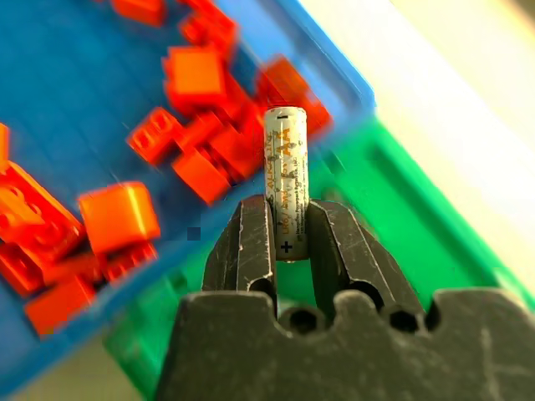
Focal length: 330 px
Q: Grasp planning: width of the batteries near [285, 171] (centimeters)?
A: 1.4cm
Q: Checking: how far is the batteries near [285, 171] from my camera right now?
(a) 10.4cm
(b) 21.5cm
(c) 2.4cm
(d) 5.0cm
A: a
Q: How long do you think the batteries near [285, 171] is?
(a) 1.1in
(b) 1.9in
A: b
